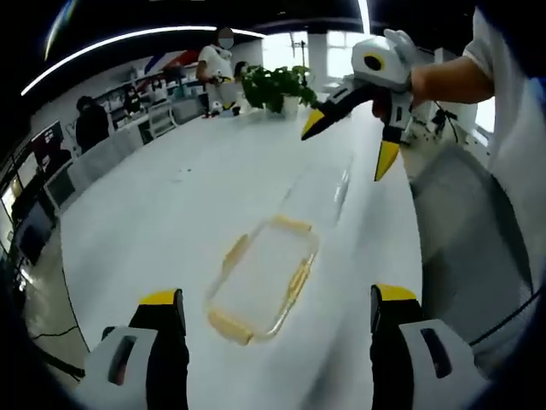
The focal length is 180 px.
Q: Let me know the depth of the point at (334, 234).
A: It's roughly 0.290 m from the lens.
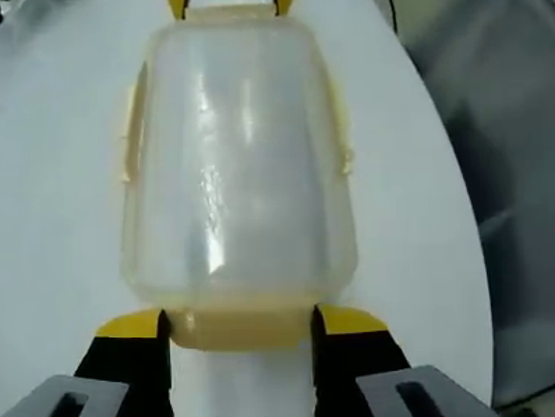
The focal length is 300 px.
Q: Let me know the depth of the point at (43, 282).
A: It's roughly 0.229 m from the lens.
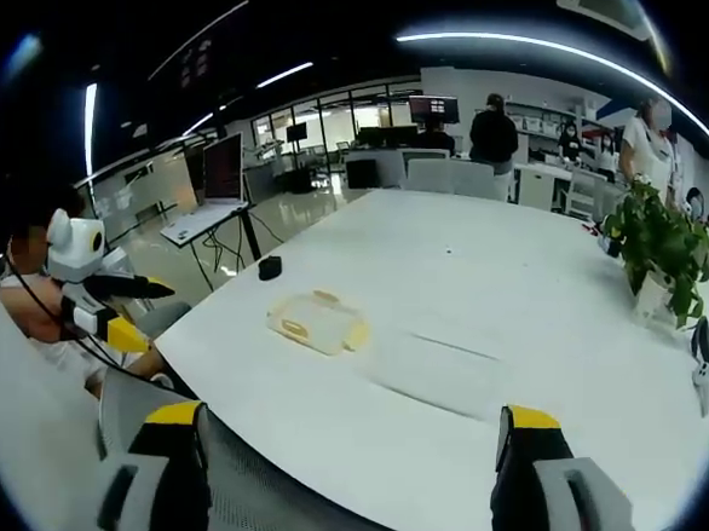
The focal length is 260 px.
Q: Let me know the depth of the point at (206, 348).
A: It's roughly 0.418 m from the lens.
